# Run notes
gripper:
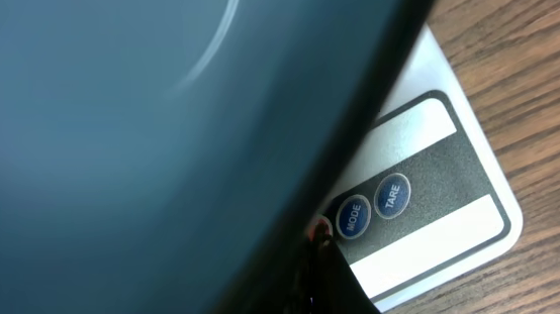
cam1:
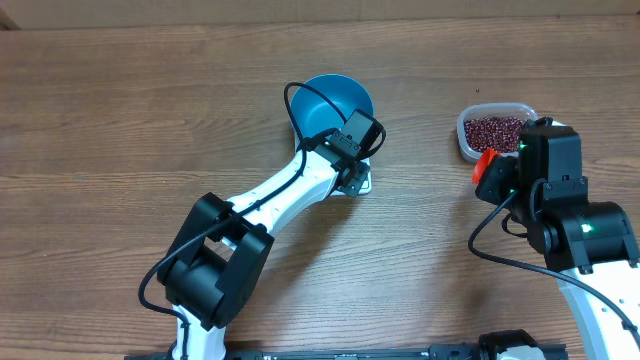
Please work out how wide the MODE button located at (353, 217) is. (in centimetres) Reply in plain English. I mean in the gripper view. That'd be about 1.1 cm.
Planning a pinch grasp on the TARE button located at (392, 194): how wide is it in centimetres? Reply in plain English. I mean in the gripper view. About 1.4 cm.
